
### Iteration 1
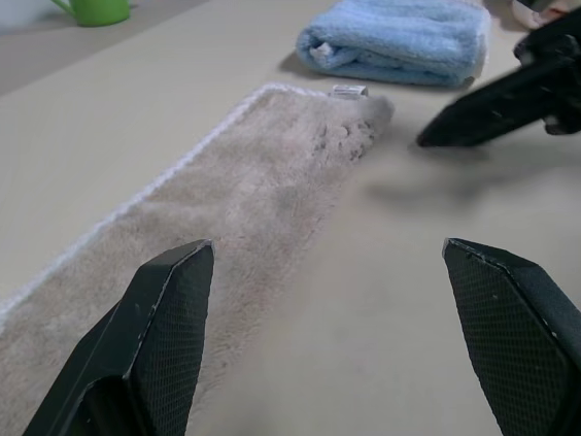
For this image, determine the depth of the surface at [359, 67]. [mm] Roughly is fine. 355

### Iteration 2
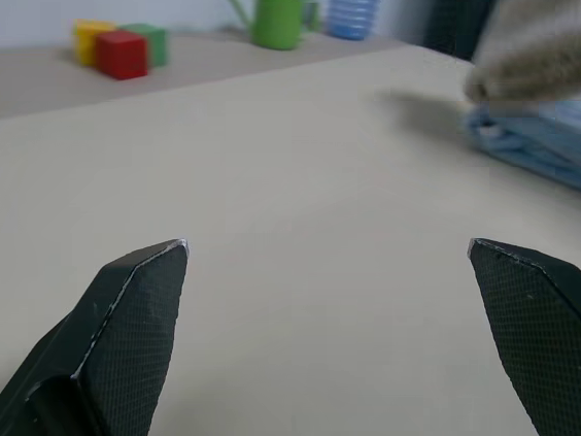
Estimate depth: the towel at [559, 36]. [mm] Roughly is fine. 294
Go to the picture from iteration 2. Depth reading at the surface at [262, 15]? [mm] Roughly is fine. 553
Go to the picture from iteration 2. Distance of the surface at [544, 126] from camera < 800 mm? yes
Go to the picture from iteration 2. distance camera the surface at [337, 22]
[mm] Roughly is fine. 695
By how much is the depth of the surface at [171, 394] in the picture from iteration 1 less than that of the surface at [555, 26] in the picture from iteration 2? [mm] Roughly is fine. 227
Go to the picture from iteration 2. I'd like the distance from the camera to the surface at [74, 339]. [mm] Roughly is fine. 60
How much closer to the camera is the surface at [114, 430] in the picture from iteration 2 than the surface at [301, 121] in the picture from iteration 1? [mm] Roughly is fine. 236
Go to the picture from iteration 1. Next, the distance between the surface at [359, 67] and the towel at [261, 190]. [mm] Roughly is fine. 183
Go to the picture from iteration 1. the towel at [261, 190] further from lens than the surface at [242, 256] yes
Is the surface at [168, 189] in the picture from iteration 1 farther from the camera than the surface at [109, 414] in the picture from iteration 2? yes
